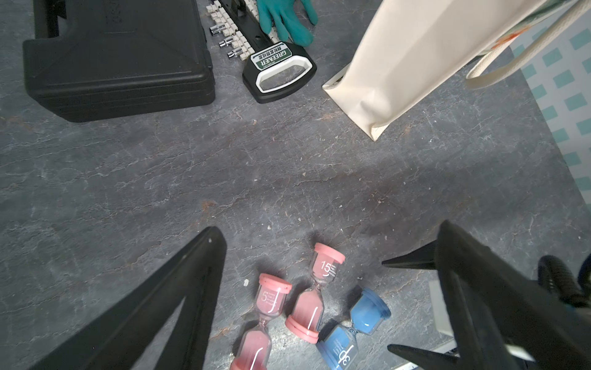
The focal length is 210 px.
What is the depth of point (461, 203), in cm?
39.6
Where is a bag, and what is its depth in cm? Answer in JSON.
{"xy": [444, 31], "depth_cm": 21.1}
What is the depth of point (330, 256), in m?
0.292
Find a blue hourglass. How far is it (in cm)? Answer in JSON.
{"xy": [370, 311], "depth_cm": 27.1}
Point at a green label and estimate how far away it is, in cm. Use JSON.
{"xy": [278, 53], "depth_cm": 35.1}
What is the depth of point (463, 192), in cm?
40.4
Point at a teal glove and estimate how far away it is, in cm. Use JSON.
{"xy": [284, 22], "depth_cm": 36.9}
